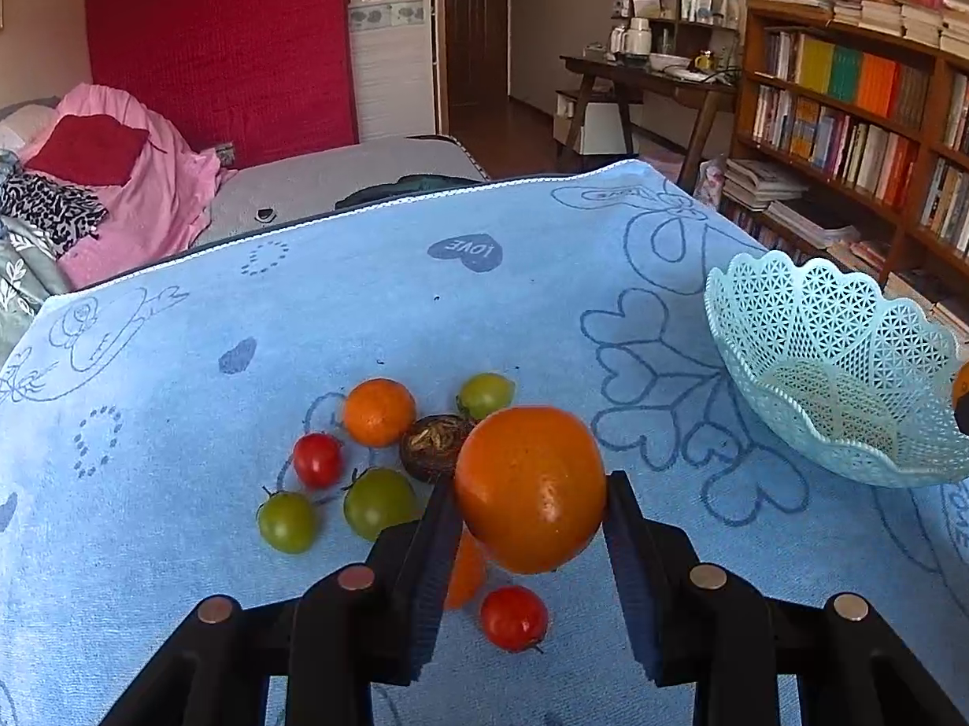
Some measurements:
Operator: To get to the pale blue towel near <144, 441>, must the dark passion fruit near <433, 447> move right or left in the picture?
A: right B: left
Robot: B
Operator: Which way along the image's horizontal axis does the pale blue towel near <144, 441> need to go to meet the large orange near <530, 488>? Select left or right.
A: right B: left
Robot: A
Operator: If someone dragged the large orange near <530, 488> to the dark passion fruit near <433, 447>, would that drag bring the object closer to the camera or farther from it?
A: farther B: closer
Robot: A
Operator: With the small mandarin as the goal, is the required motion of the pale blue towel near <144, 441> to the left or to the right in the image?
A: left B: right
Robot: B
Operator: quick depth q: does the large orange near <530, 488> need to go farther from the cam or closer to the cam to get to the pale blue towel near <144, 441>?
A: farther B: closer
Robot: A
